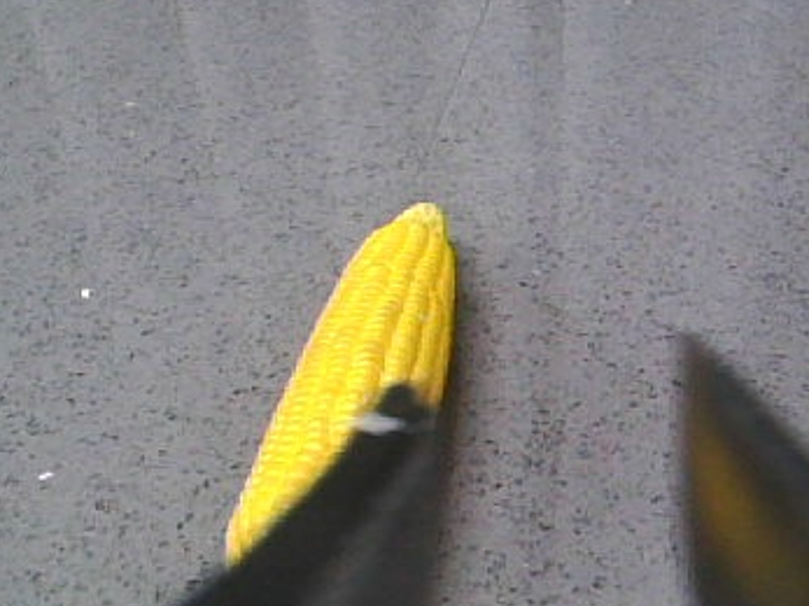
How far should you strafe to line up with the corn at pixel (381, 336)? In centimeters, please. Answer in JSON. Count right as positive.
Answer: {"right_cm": -5.5}
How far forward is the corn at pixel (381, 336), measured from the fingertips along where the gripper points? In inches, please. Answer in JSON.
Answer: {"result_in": 8.6}
